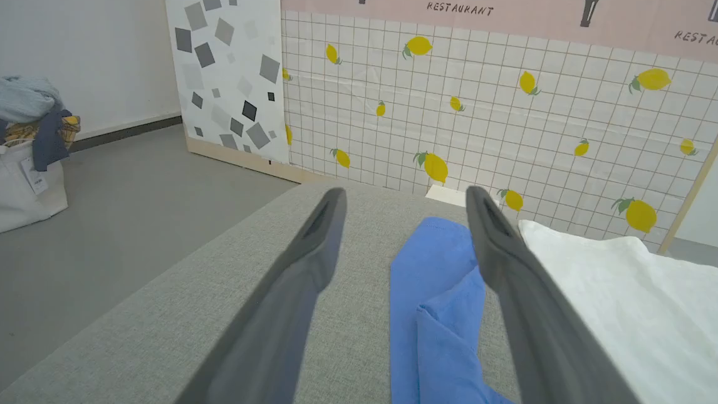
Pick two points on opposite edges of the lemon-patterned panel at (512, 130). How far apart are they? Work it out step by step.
Physical size ≈ 126.7 cm
Opposite edges: (284, 95), (704, 160)
Size in the image = √((704 - 284)² + (160 - 95)²) = 425 px
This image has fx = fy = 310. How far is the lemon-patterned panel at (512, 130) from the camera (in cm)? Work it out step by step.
Depth = focal length · physical size / size in the image = 310 · 126.7 / 425 = 92.4 cm
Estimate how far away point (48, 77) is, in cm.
120.3
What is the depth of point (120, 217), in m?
1.01
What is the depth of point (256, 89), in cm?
115.5
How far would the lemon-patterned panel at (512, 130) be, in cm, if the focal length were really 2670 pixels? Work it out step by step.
Depth = focal length · physical size / size in the image = 2670 · 126.7 / 425 = 796.0 cm
